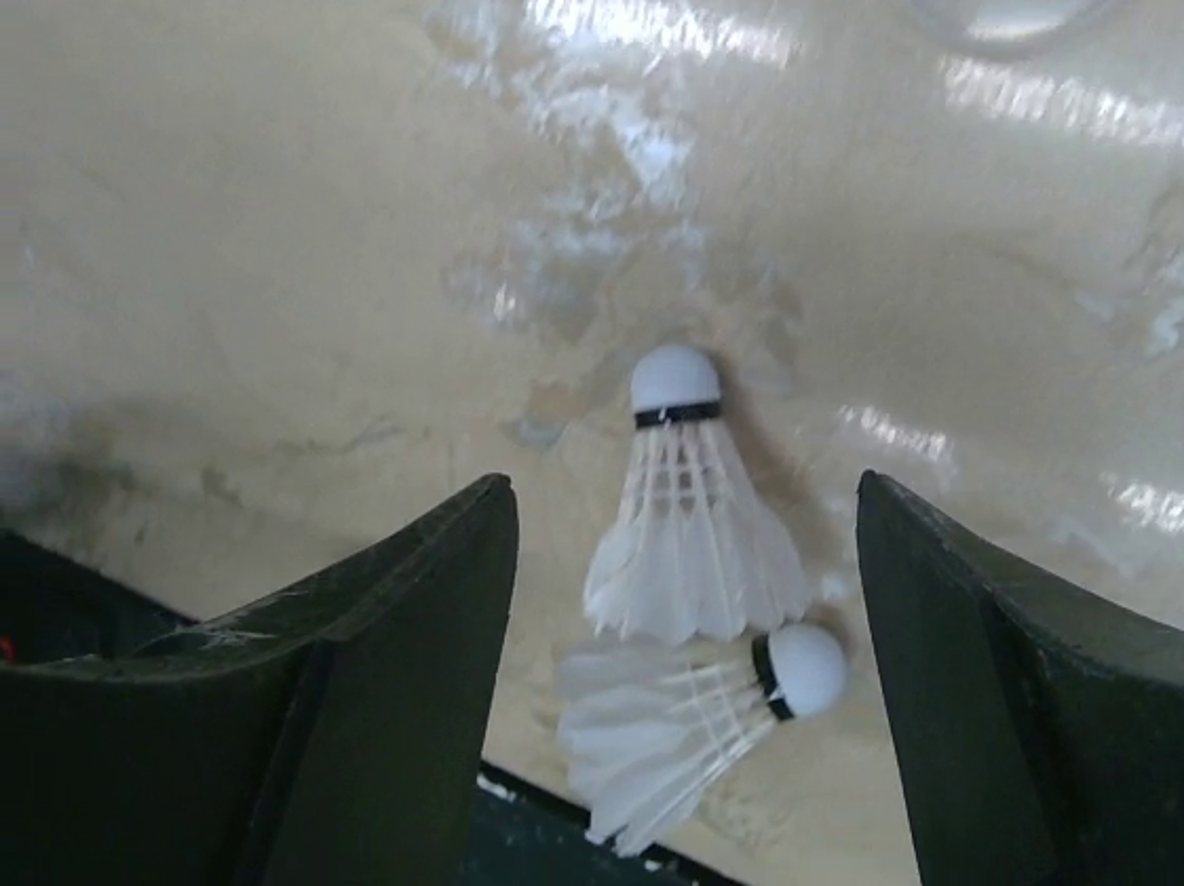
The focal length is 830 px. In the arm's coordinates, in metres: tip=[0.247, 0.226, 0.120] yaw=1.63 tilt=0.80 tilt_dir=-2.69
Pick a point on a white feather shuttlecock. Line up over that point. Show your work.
White feather shuttlecock: at (697, 560)
Going straight down, the gripper lands at: (820, 400)
Error right in the picture: about -0.022 m
Error up in the picture: about -0.038 m
Picture right, in the arm's axes = (cos(yaw), sin(yaw)) = (cos(1.63), sin(1.63)) = (-0.059, 0.998)
Picture up, in the arm's axes = (-sin(yaw), cos(yaw)) = (-0.998, -0.059)
Move = error right * picture right + error up * picture up = -0.022 * (-0.059, 0.998) + (-0.038) * (-0.998, -0.059) = (0.039, -0.020) m
New position = tip + move = (0.247, 0.226) + (0.039, -0.020) = (0.286, 0.206) m
Distance to move = sqrt(0.039^2 + (-0.020)^2) = 0.044 m
Lined up before moving (within 0.02 m)? 0.044 >= 0.02, so no
